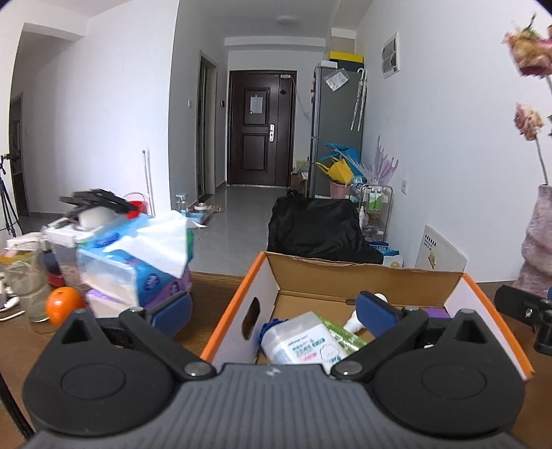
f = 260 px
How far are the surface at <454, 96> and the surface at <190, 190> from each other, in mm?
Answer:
2941 mm
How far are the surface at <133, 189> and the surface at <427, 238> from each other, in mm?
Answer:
2726 mm
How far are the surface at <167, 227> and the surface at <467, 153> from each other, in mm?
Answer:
1200 mm
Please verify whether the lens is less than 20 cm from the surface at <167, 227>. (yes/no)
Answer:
no
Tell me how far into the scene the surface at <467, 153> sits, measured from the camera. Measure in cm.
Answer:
87.9 cm
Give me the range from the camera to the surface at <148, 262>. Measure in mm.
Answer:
253 mm
